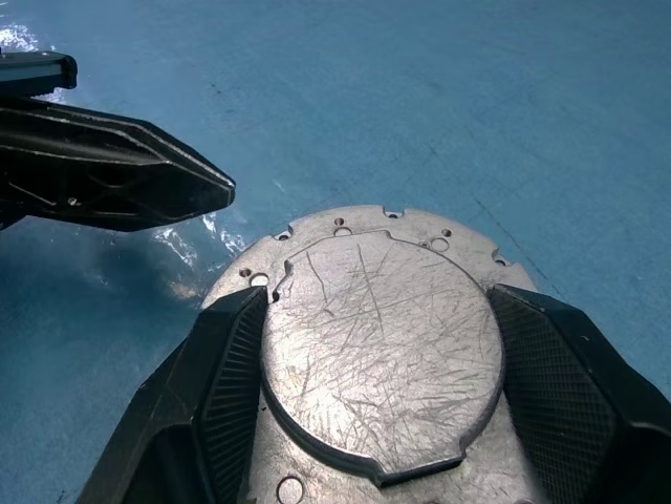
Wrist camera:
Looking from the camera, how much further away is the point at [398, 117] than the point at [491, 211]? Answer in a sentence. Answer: From the camera, the point at [398, 117] is more distant than the point at [491, 211] by 37 mm.
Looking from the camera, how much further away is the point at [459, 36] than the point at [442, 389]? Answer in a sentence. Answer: From the camera, the point at [459, 36] is more distant than the point at [442, 389] by 176 mm.
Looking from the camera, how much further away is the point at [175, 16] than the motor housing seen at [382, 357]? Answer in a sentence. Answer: From the camera, the point at [175, 16] is more distant than the motor housing seen at [382, 357] by 171 mm.
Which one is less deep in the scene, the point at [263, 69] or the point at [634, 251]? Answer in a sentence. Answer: Of the point at [263, 69] and the point at [634, 251], nearest the camera position is the point at [634, 251].
